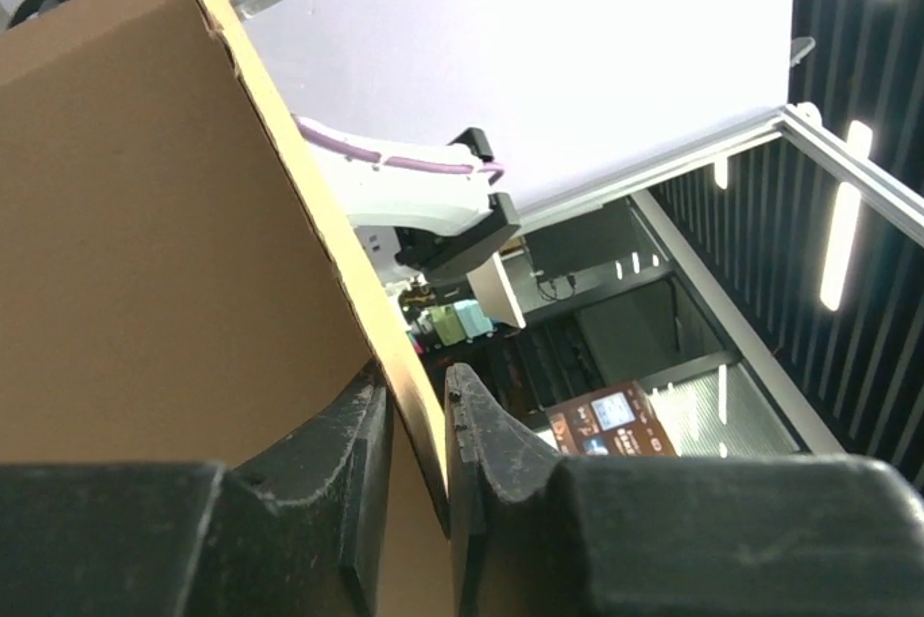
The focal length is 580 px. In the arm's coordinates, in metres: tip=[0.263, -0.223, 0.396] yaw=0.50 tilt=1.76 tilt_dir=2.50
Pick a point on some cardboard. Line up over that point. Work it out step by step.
Cardboard: at (120, 307)
Going straight down, the gripper lands at: (247, 433)
Offset right in the picture: about -0.043 m
Offset up in the picture: about 0.011 m
Picture right, in the arm's axes = (cos(yaw), sin(yaw)) = (cos(0.50), sin(0.50)) = (0.878, 0.479)
Picture up, in the arm's axes = (-sin(yaw), cos(yaw)) = (-0.479, 0.878)
Move = offset right * picture right + offset up * picture up = -0.043 * (0.878, 0.479) + 0.011 * (-0.479, 0.878) = (-0.043, -0.011) m
Target = tip + move = (0.263, -0.223) + (-0.043, -0.011) = (0.220, -0.234) m
Distance to move = sqrt((-0.043)^2 + (-0.011)^2) = 0.044 m
Lined up already (within 0.02 m)? 0.044 >= 0.02, so no
